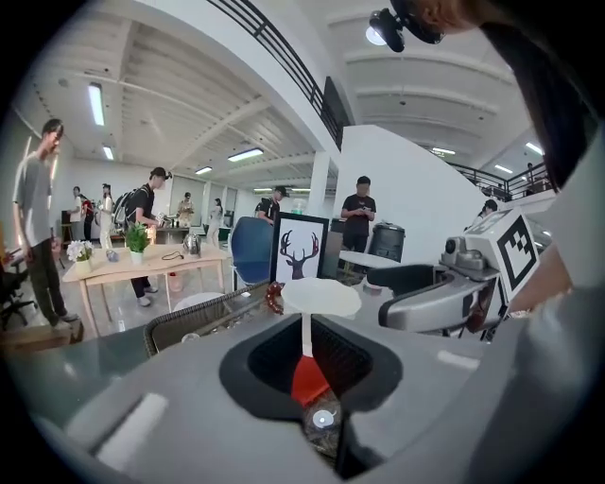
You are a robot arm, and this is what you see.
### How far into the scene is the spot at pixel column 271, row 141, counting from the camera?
274.0cm

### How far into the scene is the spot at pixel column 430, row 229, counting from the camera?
227.5cm

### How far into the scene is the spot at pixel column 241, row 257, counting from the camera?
108.9cm

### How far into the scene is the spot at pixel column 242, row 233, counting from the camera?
111.1cm

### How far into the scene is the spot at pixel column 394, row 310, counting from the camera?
8.4cm

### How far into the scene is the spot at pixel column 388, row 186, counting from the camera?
259.2cm

